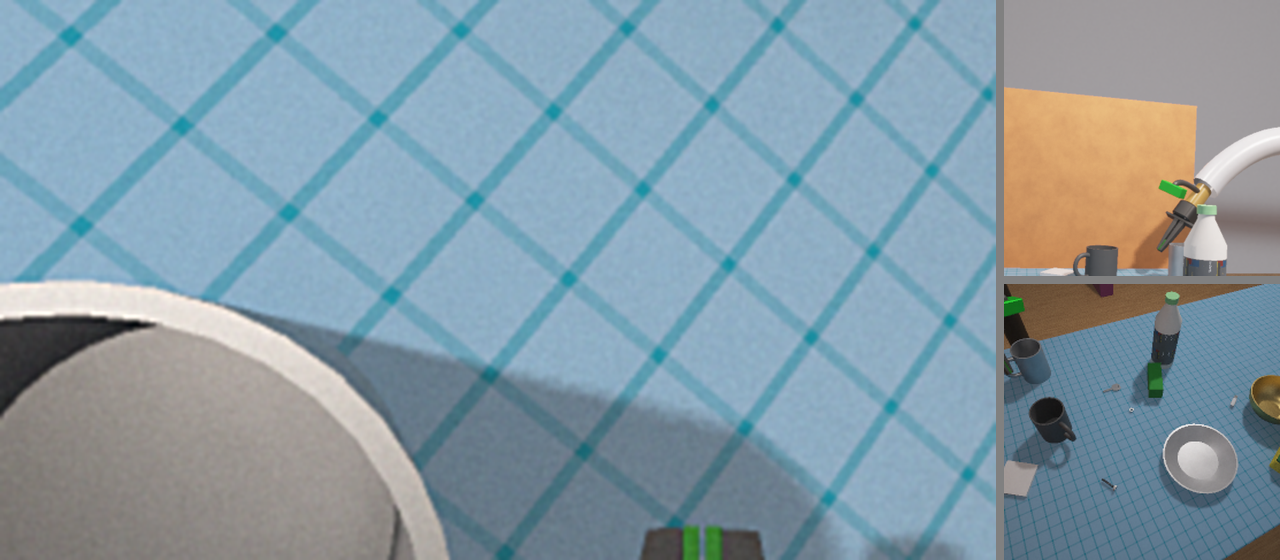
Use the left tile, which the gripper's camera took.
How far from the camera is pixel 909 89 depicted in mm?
213

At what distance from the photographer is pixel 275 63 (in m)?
0.197

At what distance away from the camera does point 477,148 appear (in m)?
0.201

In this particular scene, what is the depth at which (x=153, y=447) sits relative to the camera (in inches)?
7.41

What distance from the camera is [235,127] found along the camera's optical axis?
19.6 cm

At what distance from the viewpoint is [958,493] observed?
0.688 feet

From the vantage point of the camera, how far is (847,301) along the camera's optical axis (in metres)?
0.209

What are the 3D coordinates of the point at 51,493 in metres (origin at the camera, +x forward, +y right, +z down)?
(0.186, -0.068, 0.033)

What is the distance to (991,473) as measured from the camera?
211 mm

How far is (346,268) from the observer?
0.197 meters
